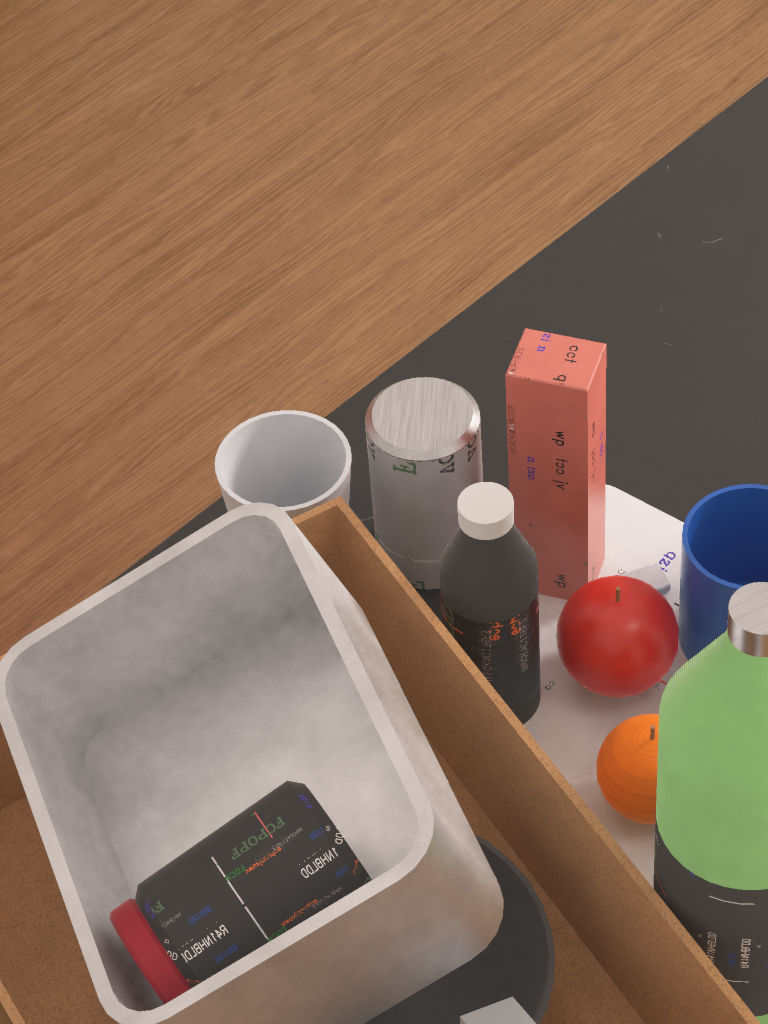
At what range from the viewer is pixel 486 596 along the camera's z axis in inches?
56.71

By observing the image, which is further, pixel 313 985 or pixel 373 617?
pixel 373 617

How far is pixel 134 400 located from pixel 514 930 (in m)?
1.632

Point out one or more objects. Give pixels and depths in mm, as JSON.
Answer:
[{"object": "can", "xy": [421, 470], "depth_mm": 1518}, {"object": "bin", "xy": [214, 732], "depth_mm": 1429}]

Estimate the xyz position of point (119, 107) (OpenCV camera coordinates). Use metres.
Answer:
(-0.325, -0.496, 3.289)

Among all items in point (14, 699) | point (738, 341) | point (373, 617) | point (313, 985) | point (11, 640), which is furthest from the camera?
point (11, 640)

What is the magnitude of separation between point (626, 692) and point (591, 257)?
38.4 centimetres

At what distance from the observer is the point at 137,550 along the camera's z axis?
110.49 inches

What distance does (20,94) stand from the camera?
130.57 inches

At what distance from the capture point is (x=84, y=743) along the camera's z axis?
1.455m

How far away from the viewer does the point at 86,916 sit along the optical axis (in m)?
1.288

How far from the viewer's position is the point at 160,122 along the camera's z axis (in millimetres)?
3265

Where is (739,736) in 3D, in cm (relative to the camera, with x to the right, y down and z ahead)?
(15.9, 10.1, 120.0)

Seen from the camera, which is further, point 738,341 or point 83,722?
point 738,341

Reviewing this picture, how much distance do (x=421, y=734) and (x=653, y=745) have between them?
0.152m

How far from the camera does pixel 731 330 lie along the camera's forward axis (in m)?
1.733

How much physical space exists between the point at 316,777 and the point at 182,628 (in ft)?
0.371

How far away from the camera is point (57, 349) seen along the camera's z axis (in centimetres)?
301.3
